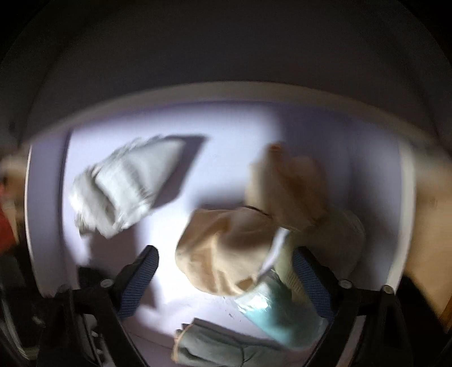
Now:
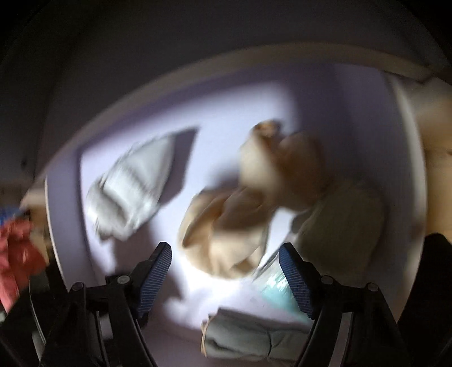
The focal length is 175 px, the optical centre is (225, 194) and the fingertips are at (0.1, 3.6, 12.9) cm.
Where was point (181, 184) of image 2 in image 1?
[178, 191]
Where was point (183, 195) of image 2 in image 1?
[178, 202]
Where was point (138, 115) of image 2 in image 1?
[145, 110]
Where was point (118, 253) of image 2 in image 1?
[95, 247]
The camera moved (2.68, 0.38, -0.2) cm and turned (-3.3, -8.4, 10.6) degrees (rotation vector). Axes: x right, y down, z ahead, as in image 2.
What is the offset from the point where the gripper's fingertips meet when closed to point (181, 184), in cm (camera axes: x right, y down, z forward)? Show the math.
In image 1: (178, 191)
Lens distortion: small
Without the rotation = (178, 191) rotated by (3.3, 8.4, -10.6) degrees = (204, 187)
Shift in x = 204 − 181 = 23 px
Pixels from centre = 204 − 225 = -21 px
Depth = (focal length × move right − pixels from centre × move ahead) / shift = (175 × 2.68 − (-21) × (-0.2)) / 23 = (469 − 4.2) / 23 = 464.8 / 23 = 20.2 cm
Right of the camera = (x − centre x) × depth / focal length = (181 − 225) × 20.2 / 175 = -5.1 cm
Down from the camera = (y − centre y) × depth / focal length = (184 − 194) × 20.2 / 175 = -1.2 cm
From the fingertips = (right, down, depth) − fingertips = (-5.1, -1.2, 20.2) − (0.1, 3.6, 12.9) = (-5.2, -4.8, 7.3) cm
If I closed now, would that point be between the fingertips? no
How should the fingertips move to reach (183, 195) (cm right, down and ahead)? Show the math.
In image 1: (178, 202)
Lens distortion: small
Without the rotation = (178, 202) rotated by (3.3, 8.4, -10.6) degrees = (206, 198)
Shift in x = 206 − 183 = 23 px
Pixels from centre = 206 − 225 = -19 px
Depth = (focal length × move right − pixels from centre × move ahead) / shift = (175 × 2.68 − (-19) × (-0.2)) / 23 = (469 − 3.8) / 23 = 465.2 / 23 = 20.2 cm
Right of the camera = (x − centre x) × depth / focal length = (183 − 225) × 20.2 / 175 = -4.8 cm
Down from the camera = (y − centre y) × depth / focal length = (195 − 194) × 20.2 / 175 = 0.1 cm
From the fingertips = (right, down, depth) − fingertips = (-4.8, 0.1, 20.2) − (0.1, 3.6, 12.9) = (-4.9, -3.5, 7.3) cm
If I closed now, would that point be between the fingertips? no
